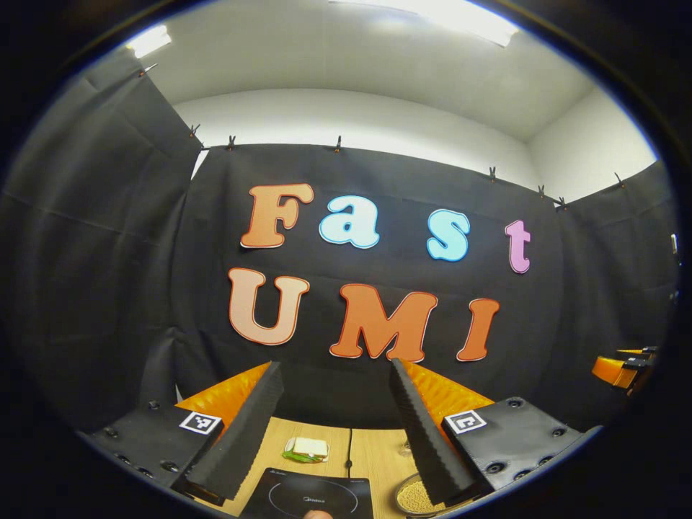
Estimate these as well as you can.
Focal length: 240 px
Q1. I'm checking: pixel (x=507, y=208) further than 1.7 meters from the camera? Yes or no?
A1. no

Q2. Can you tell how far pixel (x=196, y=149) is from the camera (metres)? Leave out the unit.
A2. 0.874

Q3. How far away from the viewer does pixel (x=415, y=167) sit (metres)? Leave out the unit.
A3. 0.841

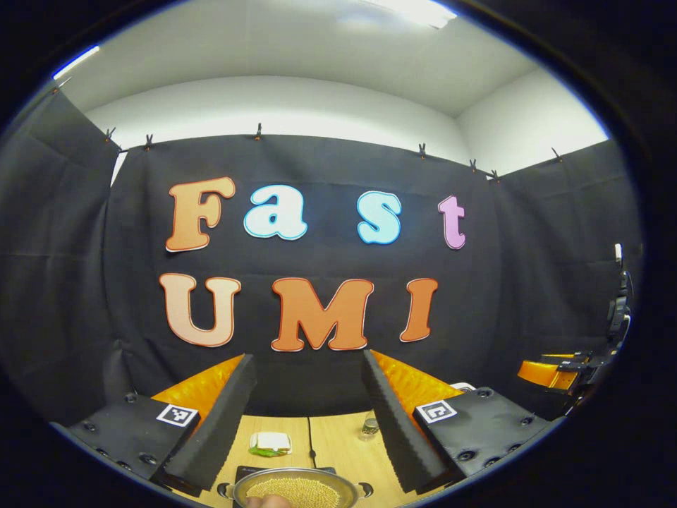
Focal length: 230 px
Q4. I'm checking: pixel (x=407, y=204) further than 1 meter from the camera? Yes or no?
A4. no

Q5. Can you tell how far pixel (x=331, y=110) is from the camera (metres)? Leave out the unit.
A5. 0.855

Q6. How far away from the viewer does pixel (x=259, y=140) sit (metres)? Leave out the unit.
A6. 0.650

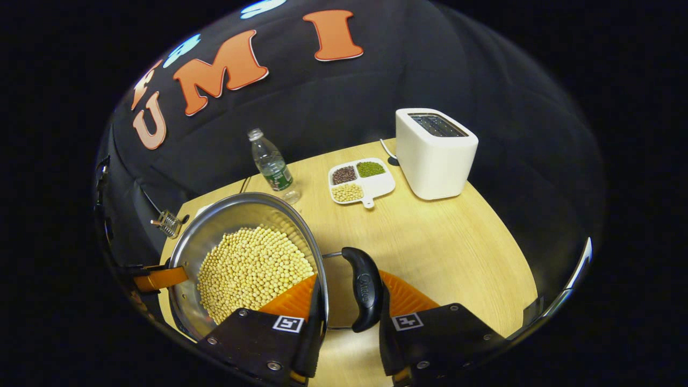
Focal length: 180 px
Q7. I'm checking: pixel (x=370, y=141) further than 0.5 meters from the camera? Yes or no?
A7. yes

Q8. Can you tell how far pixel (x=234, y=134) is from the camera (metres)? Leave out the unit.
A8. 0.483

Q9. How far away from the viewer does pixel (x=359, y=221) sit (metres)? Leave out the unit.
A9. 0.343

